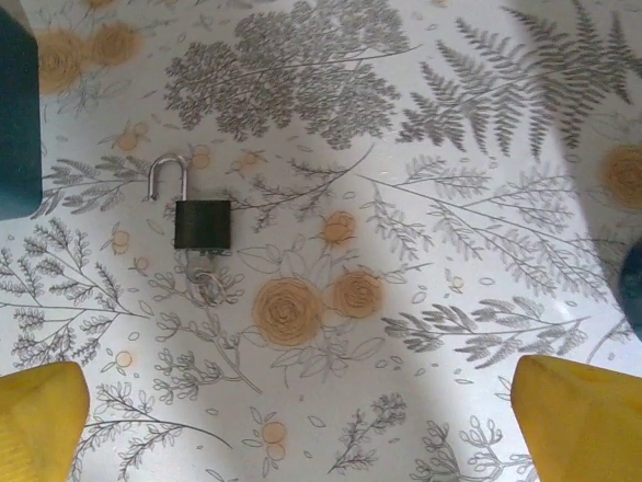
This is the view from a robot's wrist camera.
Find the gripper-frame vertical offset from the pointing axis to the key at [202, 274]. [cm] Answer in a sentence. The up/down offset of the key at [202, 274] from the tool axis, in gripper coordinates, is 6.3 cm down.
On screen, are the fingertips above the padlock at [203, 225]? No.
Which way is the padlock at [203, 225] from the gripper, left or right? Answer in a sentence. Measured against the claw, the padlock at [203, 225] lies left.
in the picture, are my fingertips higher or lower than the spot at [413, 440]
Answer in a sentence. In the picture, the fingertips appear higher than the spot at [413, 440].
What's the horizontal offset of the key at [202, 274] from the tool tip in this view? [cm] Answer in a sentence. The TCP must translate sideways to align with the key at [202, 274], by 5.4 cm to the left.
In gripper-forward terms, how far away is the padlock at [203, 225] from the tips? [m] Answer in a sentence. Ignoring sideways offset, the padlock at [203, 225] is ahead of the fingertips along the gripper's pointing direction by 0.149 m.
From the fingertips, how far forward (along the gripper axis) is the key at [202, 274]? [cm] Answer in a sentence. Counting only the direction the gripper points, the key at [202, 274] is ahead of the jaw tips by 14.2 cm.
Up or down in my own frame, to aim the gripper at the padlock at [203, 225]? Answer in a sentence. In the end effector's frame, pointing straight at the padlock at [203, 225] requires the gripper to move down.
